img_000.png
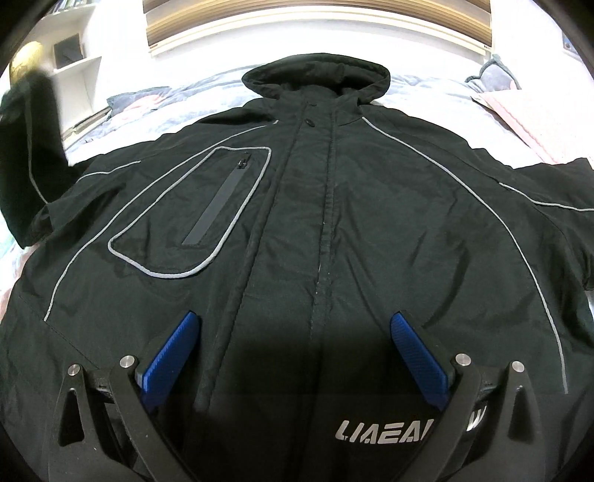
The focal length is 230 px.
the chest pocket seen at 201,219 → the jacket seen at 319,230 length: 8 centimetres.
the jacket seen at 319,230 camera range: 14 centimetres.
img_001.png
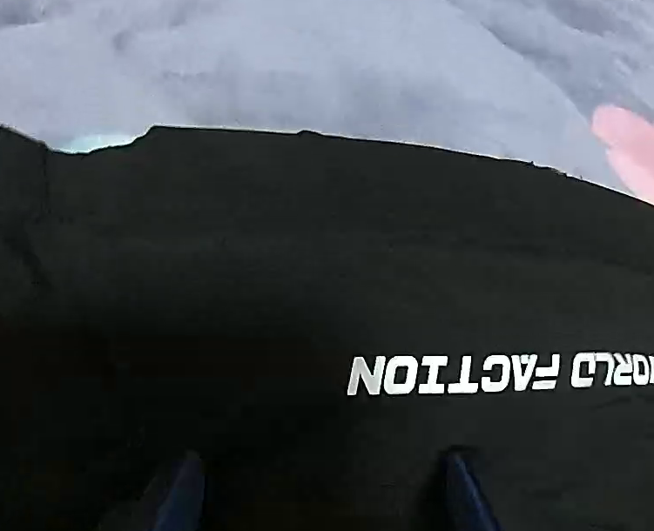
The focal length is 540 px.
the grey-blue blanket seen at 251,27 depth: 24 centimetres.
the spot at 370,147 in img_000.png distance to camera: 21 centimetres.
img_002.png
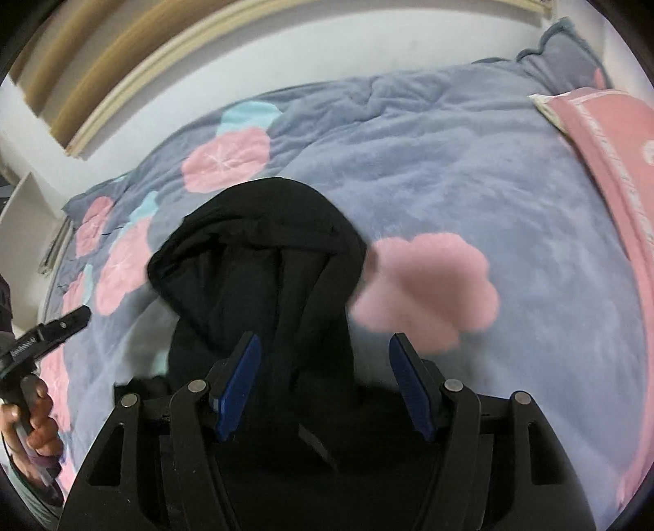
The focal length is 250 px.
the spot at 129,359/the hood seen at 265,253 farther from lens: The spot at 129,359.
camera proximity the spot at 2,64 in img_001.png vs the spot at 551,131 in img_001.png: The spot at 2,64 in img_001.png.
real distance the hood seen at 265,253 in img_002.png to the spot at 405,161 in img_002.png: 23 centimetres.
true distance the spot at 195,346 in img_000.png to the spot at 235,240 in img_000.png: 7 centimetres.
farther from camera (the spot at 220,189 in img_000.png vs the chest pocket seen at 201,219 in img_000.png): The spot at 220,189 in img_000.png.
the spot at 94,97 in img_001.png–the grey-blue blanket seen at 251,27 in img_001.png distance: 9 centimetres.
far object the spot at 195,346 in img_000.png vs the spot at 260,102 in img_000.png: The spot at 260,102 in img_000.png.
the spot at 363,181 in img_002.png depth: 32 centimetres.
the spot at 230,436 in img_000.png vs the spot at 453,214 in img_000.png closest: The spot at 230,436 in img_000.png.
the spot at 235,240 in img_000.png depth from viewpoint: 14 centimetres.
